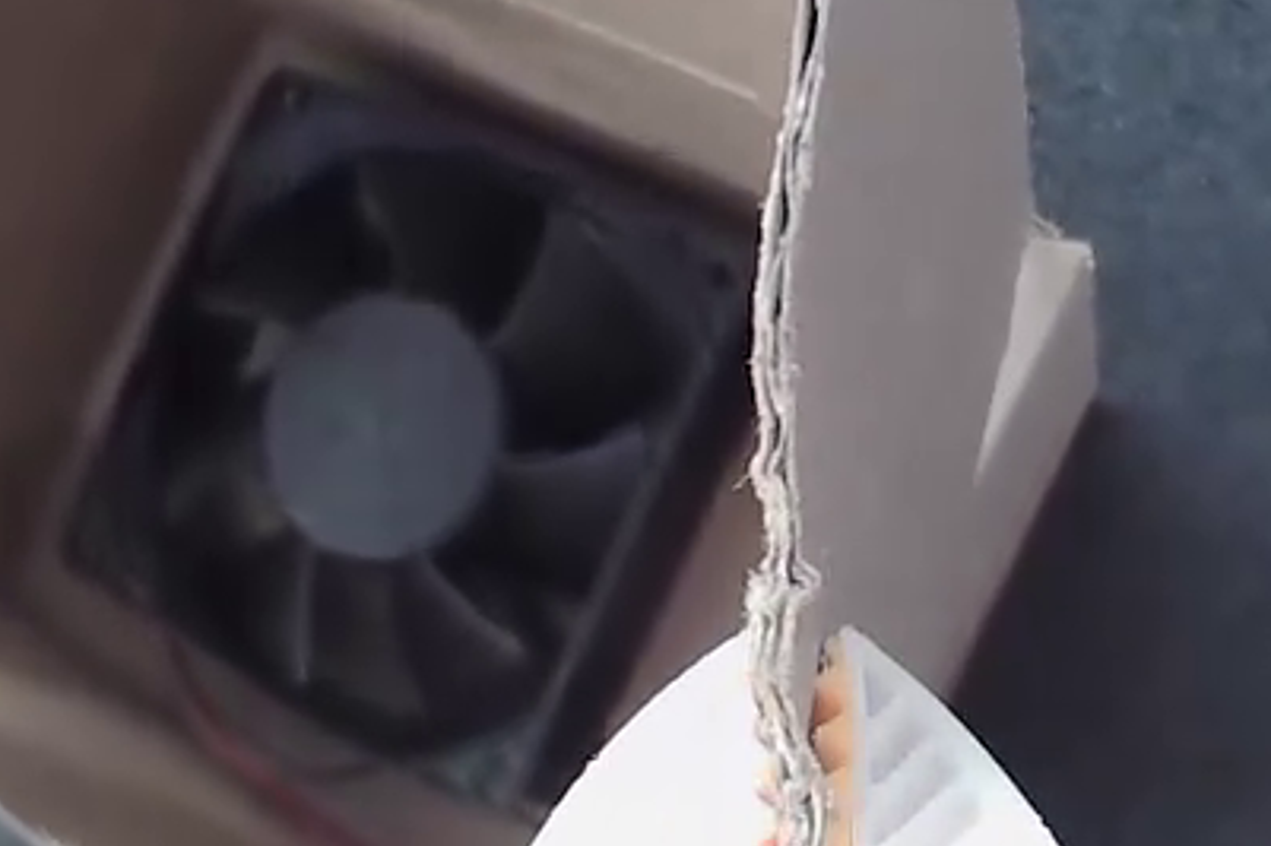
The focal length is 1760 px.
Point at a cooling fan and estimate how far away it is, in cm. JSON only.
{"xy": [416, 438], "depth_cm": 26.5}
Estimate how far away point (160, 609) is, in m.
0.272
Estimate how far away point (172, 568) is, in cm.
27.3
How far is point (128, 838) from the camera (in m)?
0.219
